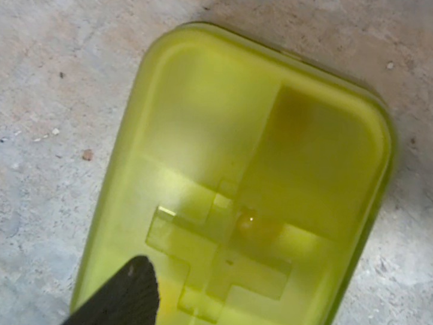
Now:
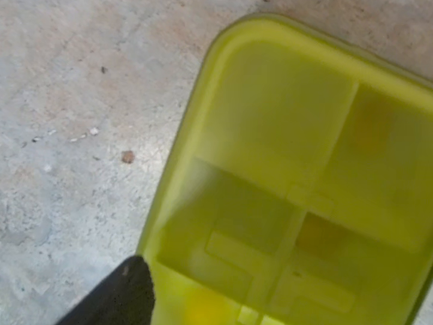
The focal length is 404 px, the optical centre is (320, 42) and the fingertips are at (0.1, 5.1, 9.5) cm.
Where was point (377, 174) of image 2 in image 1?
[303, 168]
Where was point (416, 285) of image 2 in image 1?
[342, 268]
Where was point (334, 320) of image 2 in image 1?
[268, 301]
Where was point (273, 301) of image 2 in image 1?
[211, 286]
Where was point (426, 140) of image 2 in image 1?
[347, 136]
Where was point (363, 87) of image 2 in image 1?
[284, 89]
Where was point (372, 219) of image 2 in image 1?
[301, 209]
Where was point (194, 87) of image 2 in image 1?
[133, 92]
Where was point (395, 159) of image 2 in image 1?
[320, 154]
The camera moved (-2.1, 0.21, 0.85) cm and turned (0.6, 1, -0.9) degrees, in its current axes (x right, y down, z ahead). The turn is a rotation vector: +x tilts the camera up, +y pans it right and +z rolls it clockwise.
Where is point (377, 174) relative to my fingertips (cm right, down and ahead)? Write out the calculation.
Match in image 1: (303, 168)
Lens distortion: small
Without the rotation = (303, 168) rotated by (-0.6, -1, 0.9) degrees = (294, 172)
Shift in x = 294 - 377 = -83 px
Pixels from centre = 294 - 320 = -26 px
Depth = (focal length * move right - pixels from centre * move ahead) / shift = (404 * (-2.1) - (-26) * 0.85) / (-83) = (-848.4 - (-22.1)) / (-83) = -826.3 / (-83) = 10.0 cm
Right of the camera: about 1.4 cm
Down from the camera: about 3.0 cm
From the fingertips = (right, down, depth) - fingertips = (1.4, 3.0, 10.0) - (0.1, 5.1, 9.5) = (1.3, -2.1, 0.5) cm
If I closed now, would that point be between the fingertips? maybe
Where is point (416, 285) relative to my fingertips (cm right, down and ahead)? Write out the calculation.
Match in image 1: (342, 268)
Lens distortion: small
Without the rotation = (342, 268) rotated by (-0.6, -1, 0.9) degrees = (331, 274)
Shift in x = 331 - 416 = -85 px
Pixels from centre = 331 - 320 = 11 px
Depth = (focal length * move right - pixels from centre * move ahead) / shift = (404 * (-2.1) - 11 * 0.85) / (-85) = (-848.4 - 9.35) / (-85) = -857.75 / (-85) = 10.1 cm
Right of the camera: about 2.4 cm
Down from the camera: about 5.6 cm
From the fingertips = (right, down, depth) - fingertips = (2.4, 5.6, 10.1) - (0.1, 5.1, 9.5) = (2.3, 0.5, 0.6) cm
If I closed now, would that point be between the fingertips? maybe
